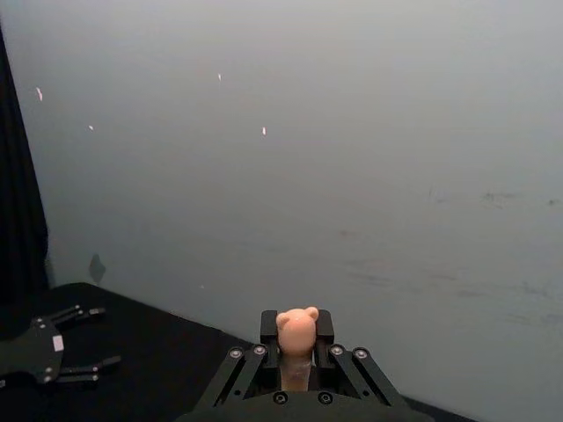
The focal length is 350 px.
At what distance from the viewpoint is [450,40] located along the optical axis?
37.3 centimetres

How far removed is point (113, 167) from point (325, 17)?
1.682ft

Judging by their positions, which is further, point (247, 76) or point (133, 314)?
point (133, 314)

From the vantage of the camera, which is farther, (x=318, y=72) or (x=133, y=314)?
(x=133, y=314)

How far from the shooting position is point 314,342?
0.486 ft

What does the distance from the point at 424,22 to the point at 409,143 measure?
0.439ft

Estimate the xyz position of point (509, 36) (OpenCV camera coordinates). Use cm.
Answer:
(23.3, -17.7, 34.7)

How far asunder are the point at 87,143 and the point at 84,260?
292mm

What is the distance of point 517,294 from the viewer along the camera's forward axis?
389 millimetres

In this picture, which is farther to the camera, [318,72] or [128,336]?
[128,336]

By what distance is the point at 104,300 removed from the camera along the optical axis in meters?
0.764

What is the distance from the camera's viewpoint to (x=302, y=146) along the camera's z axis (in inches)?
19.24

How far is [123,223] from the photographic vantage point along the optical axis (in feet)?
2.405

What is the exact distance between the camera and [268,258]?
0.557 metres

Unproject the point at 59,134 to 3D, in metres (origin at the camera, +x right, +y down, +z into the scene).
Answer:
(-0.505, -0.177, 0.788)

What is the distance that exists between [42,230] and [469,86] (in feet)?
3.261

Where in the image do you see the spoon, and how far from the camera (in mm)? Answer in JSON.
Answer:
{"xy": [298, 330], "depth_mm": 145}

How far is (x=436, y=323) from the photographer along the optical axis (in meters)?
0.441
